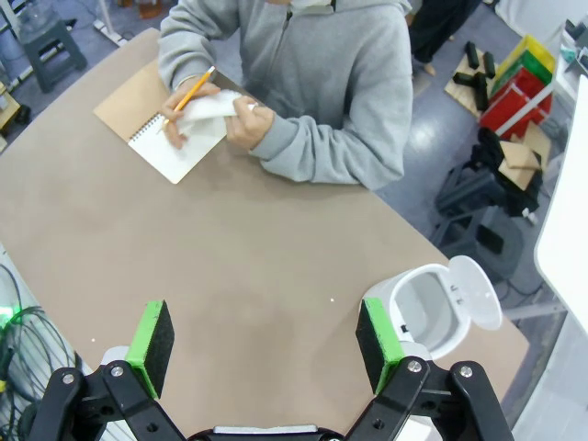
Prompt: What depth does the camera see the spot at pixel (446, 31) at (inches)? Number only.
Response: 59.6

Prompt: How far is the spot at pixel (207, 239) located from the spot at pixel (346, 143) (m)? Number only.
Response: 0.293

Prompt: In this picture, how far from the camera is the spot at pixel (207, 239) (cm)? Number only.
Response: 56.2

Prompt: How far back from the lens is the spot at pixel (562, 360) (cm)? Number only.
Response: 133.9

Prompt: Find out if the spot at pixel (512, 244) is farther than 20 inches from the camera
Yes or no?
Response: yes

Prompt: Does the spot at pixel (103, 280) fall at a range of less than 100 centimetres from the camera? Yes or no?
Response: yes

